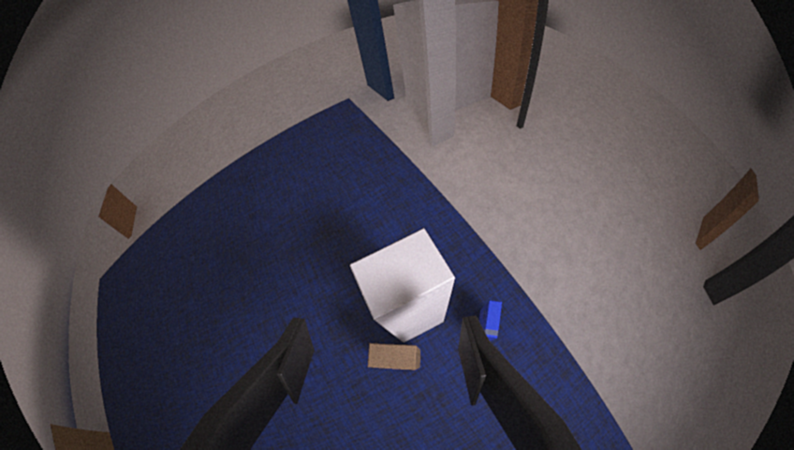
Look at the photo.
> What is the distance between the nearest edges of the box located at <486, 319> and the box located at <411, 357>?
0.074 meters
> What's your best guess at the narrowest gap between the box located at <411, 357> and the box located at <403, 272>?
0.011 meters
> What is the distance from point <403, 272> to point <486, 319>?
0.158 meters
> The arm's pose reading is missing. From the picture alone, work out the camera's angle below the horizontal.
59 degrees
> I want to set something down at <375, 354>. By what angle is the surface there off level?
0 degrees
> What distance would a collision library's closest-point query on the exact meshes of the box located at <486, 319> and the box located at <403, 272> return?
0.048 meters
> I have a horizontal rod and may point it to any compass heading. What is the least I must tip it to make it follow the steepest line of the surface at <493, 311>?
1 degree
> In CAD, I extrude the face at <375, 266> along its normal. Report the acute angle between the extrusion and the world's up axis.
0 degrees
